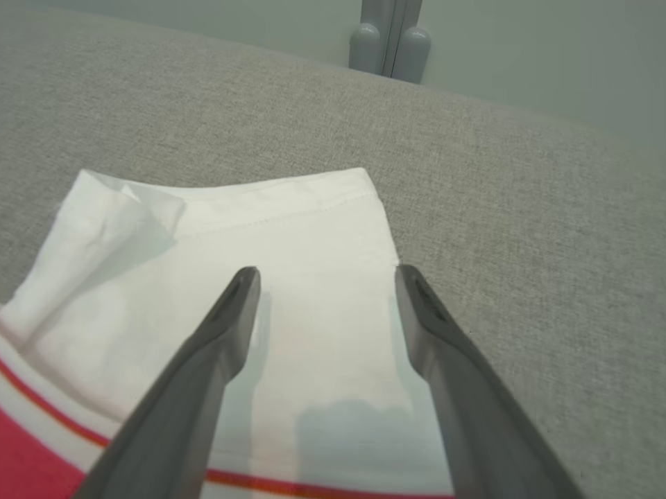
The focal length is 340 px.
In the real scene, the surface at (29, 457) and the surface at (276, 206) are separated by 10.9 cm, point to point.
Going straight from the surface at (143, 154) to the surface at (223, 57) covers 8.2 cm.
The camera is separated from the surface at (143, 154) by 14.4 cm.
